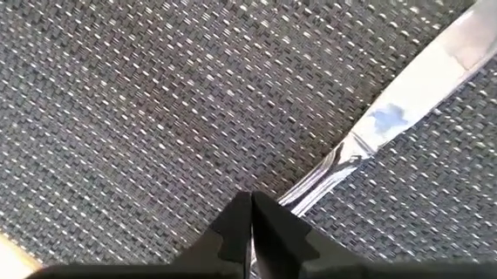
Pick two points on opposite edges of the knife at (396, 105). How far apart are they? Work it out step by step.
Actual size: about 1.8 cm
Endpoints: (384, 91), (413, 124)
Apparent size = sqrt((413 - 384)^2 + (124 - 91)^2) = 44 px
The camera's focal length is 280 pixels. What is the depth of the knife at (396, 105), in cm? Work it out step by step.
Depth = focal length * actual size / apparent size = 280 * 1.8 / 44 = 11.5 cm
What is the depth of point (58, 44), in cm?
12.2
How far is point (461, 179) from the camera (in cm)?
11.2
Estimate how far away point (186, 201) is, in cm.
12.6
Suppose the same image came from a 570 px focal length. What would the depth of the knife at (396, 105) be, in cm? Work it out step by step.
Depth = focal length * actual size / apparent size = 570 * 1.8 / 44 = 23.3 cm
